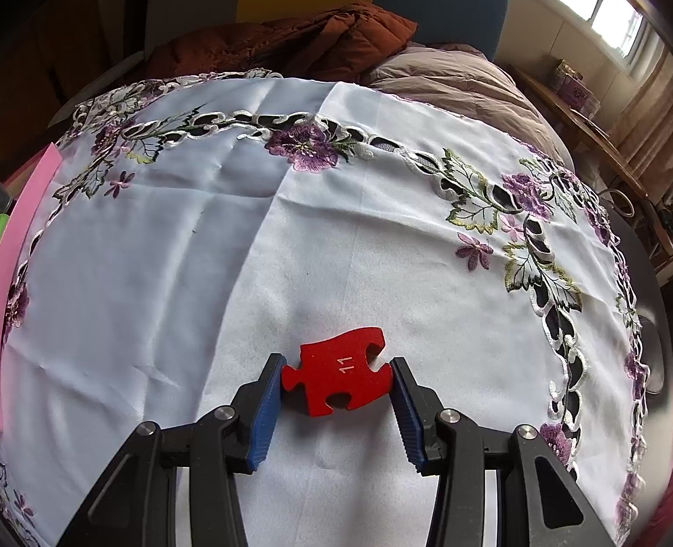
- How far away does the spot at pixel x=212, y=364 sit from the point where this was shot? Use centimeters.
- around 11.0 cm
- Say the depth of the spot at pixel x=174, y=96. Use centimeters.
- around 22.8 cm
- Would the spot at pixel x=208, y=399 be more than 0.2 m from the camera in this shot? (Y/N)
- N
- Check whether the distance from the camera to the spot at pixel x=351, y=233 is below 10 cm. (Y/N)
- N
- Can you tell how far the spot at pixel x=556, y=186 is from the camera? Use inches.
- around 9.1 in
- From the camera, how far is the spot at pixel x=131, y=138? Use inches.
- around 7.2 in
